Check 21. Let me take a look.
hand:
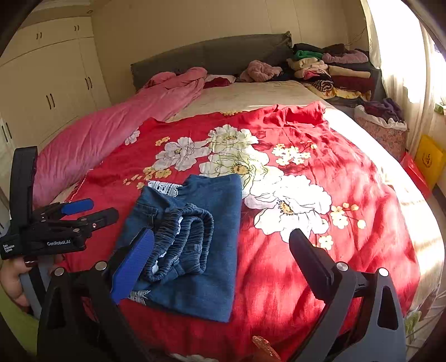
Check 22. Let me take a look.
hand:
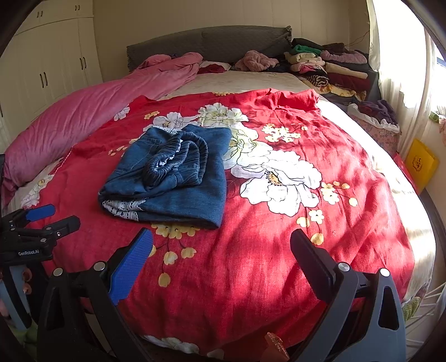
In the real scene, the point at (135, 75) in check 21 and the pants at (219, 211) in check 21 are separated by 254.0 cm, point to point.
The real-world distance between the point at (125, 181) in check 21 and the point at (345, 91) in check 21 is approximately 186.3 cm.
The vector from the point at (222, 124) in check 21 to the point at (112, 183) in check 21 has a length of 38.6 cm.
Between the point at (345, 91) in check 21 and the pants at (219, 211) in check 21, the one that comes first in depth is the pants at (219, 211) in check 21.
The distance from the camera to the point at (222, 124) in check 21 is 53.0 cm.
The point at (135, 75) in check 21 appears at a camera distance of 183.9 cm.
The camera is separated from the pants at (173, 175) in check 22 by 22.1 cm.
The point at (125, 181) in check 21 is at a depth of 41.4 cm.
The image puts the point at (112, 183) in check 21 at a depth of 42.9 cm.
